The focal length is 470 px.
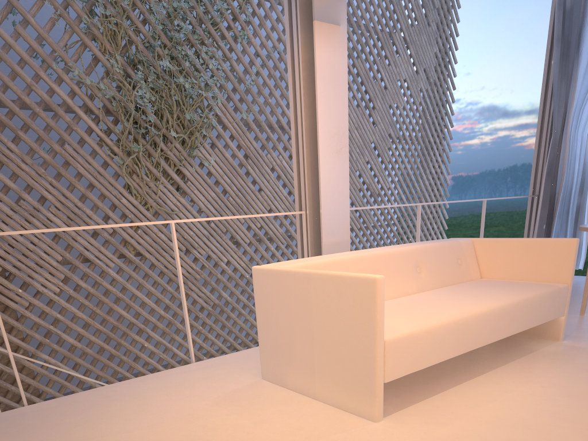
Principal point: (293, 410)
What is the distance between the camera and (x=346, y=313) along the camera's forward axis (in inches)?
44.3

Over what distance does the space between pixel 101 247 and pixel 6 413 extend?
68.0 inches

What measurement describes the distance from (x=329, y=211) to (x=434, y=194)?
4.02 m

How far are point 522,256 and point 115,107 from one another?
2.33 meters

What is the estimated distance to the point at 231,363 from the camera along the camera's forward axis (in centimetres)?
169

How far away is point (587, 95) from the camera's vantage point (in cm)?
258

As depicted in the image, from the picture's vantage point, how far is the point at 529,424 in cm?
110

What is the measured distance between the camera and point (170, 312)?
4668 millimetres

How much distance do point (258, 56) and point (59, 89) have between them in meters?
1.47

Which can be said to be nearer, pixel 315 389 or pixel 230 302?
pixel 315 389

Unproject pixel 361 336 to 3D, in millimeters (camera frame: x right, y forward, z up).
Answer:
(158, 1109, 174)

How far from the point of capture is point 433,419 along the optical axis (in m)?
1.15

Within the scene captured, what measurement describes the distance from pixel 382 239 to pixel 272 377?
373 cm

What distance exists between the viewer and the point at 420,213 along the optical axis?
228 cm

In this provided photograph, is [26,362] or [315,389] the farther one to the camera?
[26,362]

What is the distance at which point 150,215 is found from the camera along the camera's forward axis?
2934mm

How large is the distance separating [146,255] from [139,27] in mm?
1212

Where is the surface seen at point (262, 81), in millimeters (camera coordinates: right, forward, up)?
(-306, 4618, 3218)

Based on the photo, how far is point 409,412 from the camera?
1202mm

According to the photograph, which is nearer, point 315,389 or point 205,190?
point 315,389

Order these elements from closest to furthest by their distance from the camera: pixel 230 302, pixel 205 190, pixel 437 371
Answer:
pixel 437 371, pixel 205 190, pixel 230 302

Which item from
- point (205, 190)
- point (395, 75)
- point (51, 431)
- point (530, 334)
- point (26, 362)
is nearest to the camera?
point (51, 431)

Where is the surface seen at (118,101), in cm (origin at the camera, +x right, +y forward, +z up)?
(-98, 262, 172)
